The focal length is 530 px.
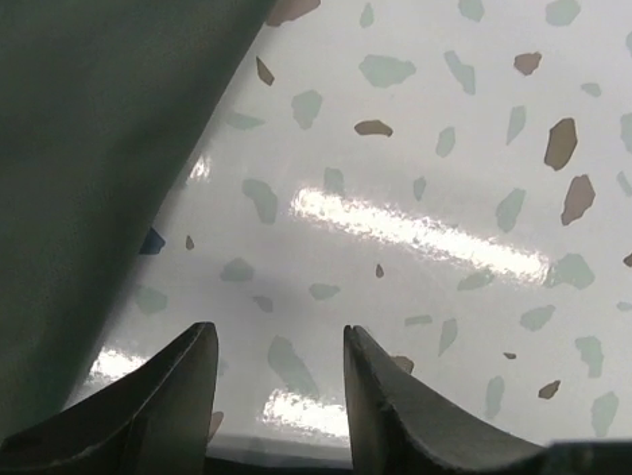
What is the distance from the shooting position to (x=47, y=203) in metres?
0.160

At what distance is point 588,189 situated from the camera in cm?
20.9

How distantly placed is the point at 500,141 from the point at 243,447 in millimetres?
154

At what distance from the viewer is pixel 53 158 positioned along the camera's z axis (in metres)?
0.158

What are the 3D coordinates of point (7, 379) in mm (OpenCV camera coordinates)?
(-99, 46, 164)

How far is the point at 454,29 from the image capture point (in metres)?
0.197

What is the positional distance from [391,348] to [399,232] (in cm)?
4.5

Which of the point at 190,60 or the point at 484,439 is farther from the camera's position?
the point at 190,60

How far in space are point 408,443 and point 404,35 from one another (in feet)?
0.537

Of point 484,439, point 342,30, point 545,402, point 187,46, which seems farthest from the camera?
point 545,402

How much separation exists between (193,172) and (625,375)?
194mm

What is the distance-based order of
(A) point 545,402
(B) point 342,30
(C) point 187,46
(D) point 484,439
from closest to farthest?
(D) point 484,439, (C) point 187,46, (B) point 342,30, (A) point 545,402

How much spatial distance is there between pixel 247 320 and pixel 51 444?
0.131m

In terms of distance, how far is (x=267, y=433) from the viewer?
202mm

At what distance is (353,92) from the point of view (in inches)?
7.68

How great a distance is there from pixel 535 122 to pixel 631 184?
0.048 metres

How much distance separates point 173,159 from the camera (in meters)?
0.170

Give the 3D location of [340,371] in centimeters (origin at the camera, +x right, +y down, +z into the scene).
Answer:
(0.9, 5.2, 20.3)

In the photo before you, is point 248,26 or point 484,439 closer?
point 484,439

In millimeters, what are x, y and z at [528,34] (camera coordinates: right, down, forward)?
(81, -77, 201)

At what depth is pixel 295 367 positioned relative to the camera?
0.660ft

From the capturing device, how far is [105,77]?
0.157 metres

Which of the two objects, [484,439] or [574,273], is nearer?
[484,439]
